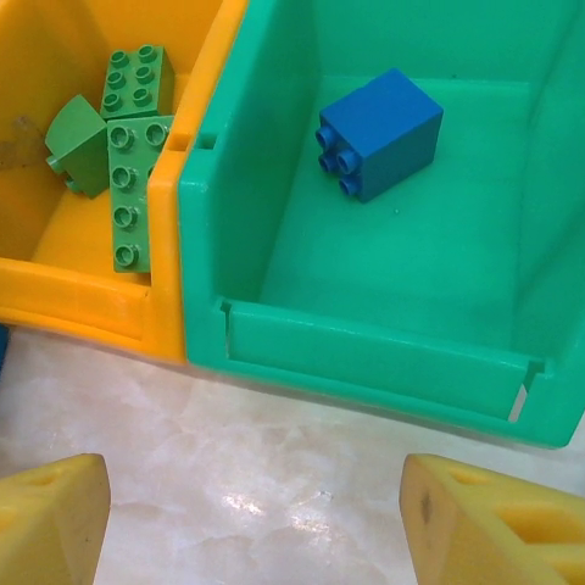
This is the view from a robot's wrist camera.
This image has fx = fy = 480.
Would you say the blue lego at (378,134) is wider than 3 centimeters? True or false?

True

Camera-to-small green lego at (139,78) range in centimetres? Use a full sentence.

The small green lego at (139,78) appears at a camera distance of 24.7 centimeters.

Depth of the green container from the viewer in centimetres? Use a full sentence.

Looking through the camera, the green container is about 18.6 centimeters away.

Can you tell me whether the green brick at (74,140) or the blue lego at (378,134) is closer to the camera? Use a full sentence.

For the green brick at (74,140) versus the blue lego at (378,134), closer to the camera is the blue lego.

